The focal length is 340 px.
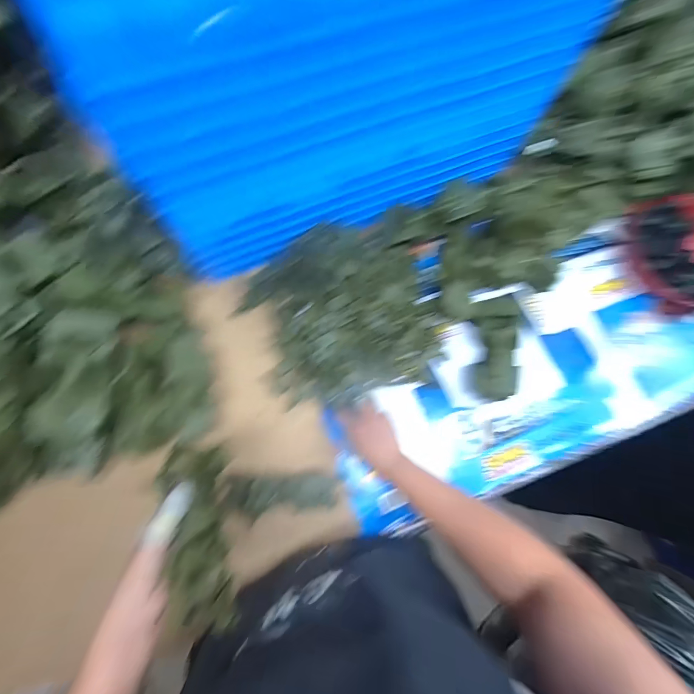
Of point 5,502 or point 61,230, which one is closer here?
point 5,502

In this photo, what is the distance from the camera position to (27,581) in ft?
1.80

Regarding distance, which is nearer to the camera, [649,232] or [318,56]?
[318,56]

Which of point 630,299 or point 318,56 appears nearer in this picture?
point 318,56

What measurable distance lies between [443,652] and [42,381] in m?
0.57

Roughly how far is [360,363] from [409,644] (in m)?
0.39

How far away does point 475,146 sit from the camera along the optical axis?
569 millimetres

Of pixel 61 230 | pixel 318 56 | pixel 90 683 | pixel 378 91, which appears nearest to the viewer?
pixel 90 683

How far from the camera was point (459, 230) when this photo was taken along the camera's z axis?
0.60m

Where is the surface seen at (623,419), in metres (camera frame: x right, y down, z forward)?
(0.671, 0.175, 0.828)

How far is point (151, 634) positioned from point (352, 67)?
656 millimetres

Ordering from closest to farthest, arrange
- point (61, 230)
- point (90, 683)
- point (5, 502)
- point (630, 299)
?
point (90, 683) → point (5, 502) → point (61, 230) → point (630, 299)

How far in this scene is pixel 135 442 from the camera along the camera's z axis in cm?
48.7

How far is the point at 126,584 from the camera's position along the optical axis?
1.037 feet

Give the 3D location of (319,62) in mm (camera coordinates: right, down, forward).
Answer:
(-33, -343, 412)

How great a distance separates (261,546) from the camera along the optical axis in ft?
1.62

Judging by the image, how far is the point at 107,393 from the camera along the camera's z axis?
1.577 feet

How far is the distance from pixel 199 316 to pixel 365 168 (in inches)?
14.52

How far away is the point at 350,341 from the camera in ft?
1.84

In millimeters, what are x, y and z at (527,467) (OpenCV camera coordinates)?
(287, 191, 544)

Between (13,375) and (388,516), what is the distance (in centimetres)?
55.8

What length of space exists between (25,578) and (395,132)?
905mm

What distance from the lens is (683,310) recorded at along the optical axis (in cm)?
65.5
